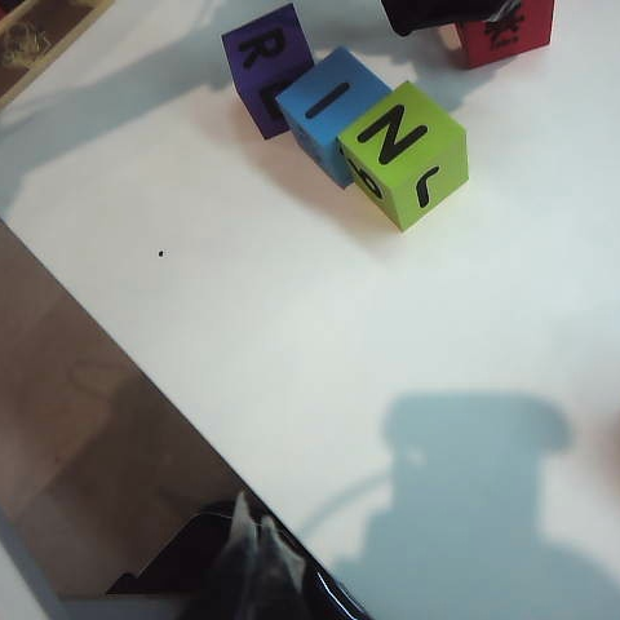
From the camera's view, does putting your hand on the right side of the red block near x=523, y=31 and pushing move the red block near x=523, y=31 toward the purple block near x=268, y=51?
Yes.
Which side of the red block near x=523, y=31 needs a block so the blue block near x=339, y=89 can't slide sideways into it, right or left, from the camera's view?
Left.
